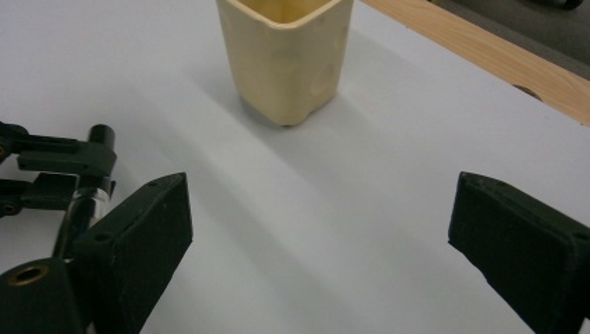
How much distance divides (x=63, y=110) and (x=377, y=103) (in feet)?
1.01

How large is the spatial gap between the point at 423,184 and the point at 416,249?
0.06 meters

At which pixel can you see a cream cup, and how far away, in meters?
(284, 57), 0.208 meters

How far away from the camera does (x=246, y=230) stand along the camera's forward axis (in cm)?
23.5

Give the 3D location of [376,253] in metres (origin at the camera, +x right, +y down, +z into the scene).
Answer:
(0.061, 0.066, 0.226)

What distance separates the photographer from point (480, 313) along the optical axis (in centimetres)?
20.6

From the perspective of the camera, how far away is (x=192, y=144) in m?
0.28

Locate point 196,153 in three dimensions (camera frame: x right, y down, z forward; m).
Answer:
(-0.087, -0.011, 0.270)

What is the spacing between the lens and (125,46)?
0.34m

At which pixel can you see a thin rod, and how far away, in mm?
[74,215], 155 mm

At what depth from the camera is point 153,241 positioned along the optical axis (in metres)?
0.07

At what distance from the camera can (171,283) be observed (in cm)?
21.6

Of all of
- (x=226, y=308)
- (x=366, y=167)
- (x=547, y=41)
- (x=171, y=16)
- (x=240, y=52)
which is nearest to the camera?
(x=226, y=308)

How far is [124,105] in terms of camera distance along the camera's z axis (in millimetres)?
298

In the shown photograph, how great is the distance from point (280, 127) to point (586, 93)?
335 millimetres

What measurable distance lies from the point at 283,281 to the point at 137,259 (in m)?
0.17

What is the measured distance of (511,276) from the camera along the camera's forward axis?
7.6 centimetres

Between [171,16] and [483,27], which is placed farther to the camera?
[483,27]

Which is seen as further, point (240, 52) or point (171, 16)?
point (171, 16)
